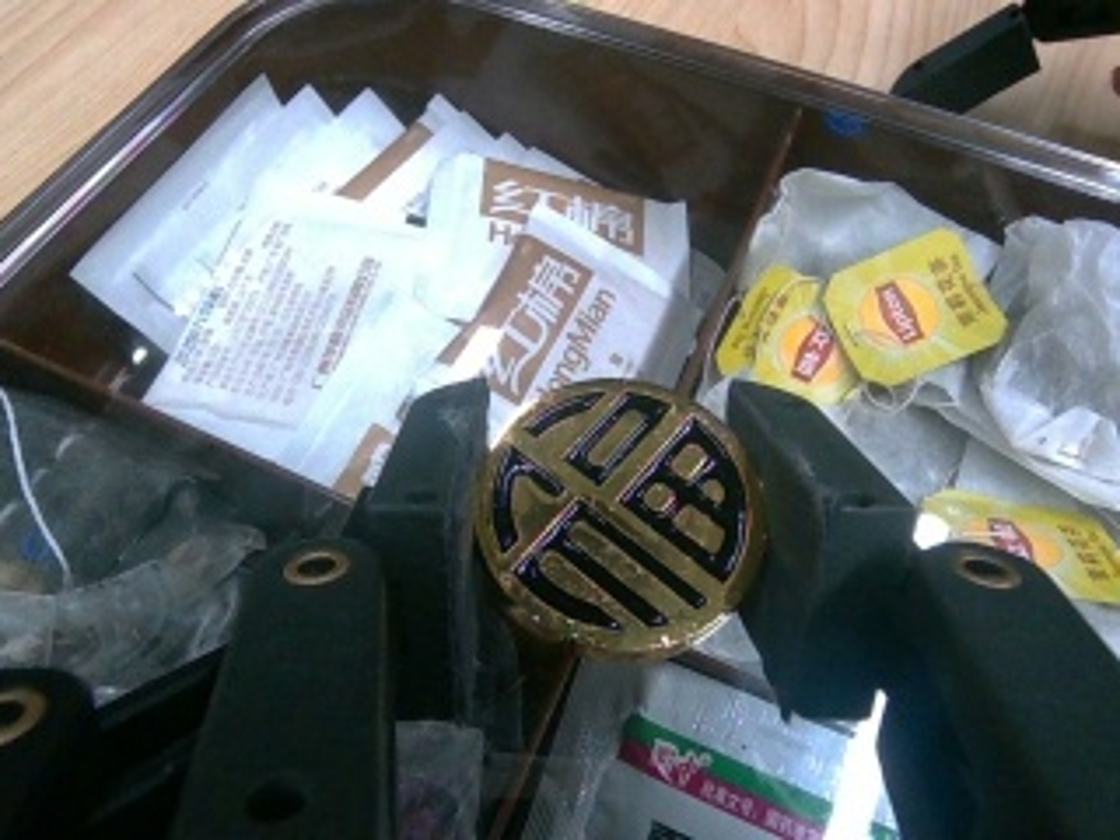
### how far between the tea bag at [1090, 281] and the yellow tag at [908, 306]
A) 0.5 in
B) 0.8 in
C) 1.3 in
C) 1.3 in

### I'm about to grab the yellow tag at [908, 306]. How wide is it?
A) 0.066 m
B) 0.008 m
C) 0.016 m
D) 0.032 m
D) 0.032 m

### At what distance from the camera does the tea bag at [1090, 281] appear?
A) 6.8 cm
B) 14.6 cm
B) 14.6 cm

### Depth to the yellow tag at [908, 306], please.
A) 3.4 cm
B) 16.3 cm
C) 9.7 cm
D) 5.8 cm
B) 16.3 cm

